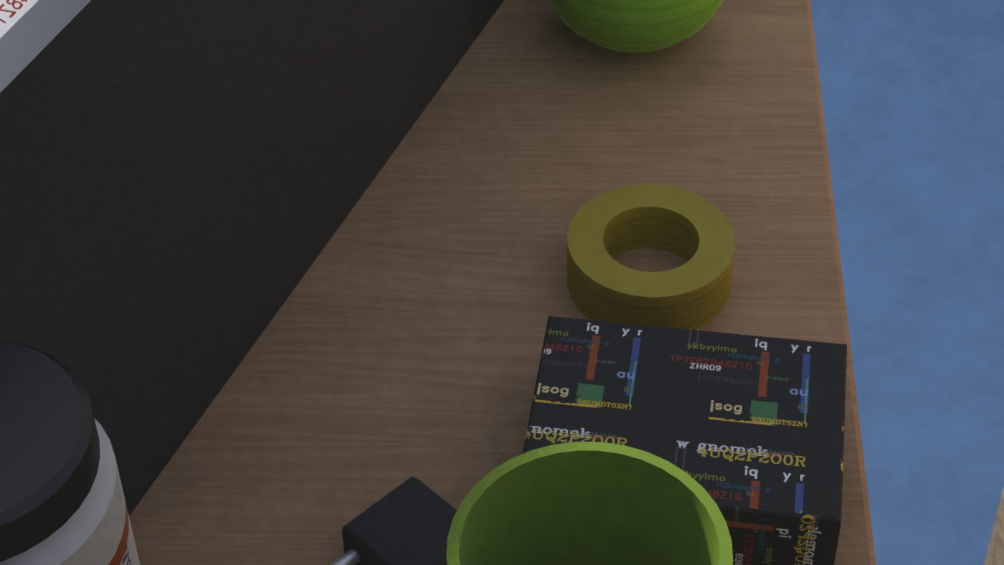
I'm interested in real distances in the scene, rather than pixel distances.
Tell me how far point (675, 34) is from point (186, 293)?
0.232 m

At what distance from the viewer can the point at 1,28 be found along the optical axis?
0.597 metres

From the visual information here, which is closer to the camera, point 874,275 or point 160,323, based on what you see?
point 160,323

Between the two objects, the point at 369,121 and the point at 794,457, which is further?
the point at 369,121

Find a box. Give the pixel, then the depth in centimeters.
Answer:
(711, 421), 57.5 centimeters

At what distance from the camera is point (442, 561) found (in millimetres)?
555

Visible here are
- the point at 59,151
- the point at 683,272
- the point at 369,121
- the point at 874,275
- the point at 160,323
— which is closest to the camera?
the point at 59,151

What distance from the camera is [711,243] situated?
0.645m

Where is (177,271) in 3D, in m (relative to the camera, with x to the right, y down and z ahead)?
(-0.096, -0.003, 0.576)

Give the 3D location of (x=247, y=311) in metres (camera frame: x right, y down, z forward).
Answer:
(-0.082, 0.009, 0.629)

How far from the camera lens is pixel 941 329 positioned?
1.833 meters

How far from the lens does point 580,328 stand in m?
0.604

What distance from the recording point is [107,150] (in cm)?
51.9

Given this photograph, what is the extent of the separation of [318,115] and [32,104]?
0.557 feet

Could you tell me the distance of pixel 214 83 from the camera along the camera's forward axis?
1.856ft

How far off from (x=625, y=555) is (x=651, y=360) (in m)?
0.091

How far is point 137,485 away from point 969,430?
4.161 ft

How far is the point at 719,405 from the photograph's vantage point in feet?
1.903
